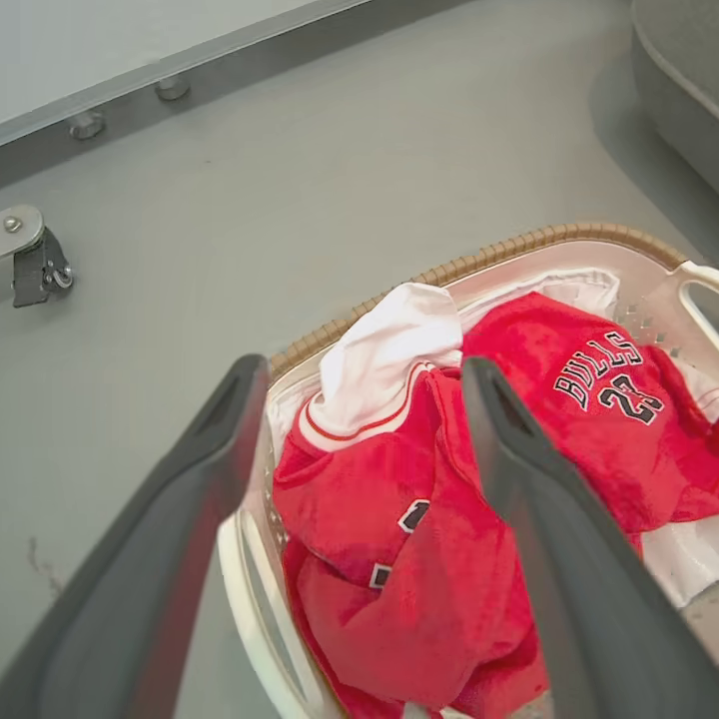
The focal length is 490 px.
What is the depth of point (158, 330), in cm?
44.9
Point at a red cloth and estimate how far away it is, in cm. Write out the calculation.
Location: (668, 470)
Edge pixels: (519, 297), (713, 514)
Size in pixels = sqrt((713 - 519)^2 + (514 - 297)^2) = 291 px
Real size ≈ 16.2 cm
Distance = focal length * real size / size in pixels = 490 * 16.2 / 291 = 27.3 cm
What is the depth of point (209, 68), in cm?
58.2
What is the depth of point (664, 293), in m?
0.29
